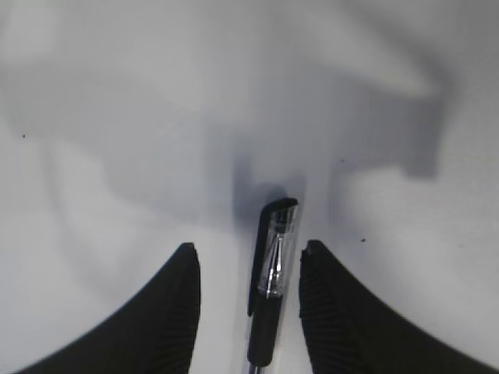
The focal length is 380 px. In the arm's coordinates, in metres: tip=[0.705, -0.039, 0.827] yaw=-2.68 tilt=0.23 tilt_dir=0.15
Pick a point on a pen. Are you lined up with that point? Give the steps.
Pen: pixel (274, 257)
Where the gripper would land: (259, 220)
Error right in the image: about 0.007 m
Error up in the image: about -0.013 m
Image right, in the arm's axes = (cos(yaw), sin(yaw)) = (cos(-2.68), sin(-2.68)) = (-0.895, -0.445)
Image up, in the arm's axes = (-sin(yaw), cos(yaw)) = (0.445, -0.895)
Move = error right * image right + error up * image up = 0.007 * (-0.895, -0.445) + (-0.013) * (0.445, -0.895) = (-0.012, 0.009) m
Target = tip + move = (0.705, -0.039) + (-0.012, 0.009) = (0.693, -0.030) m
Length of the move = sqrt((-0.012)^2 + 0.009^2) = 0.015 m
Lined up (within 0.02 m)? 0.015 < 0.02, so yes
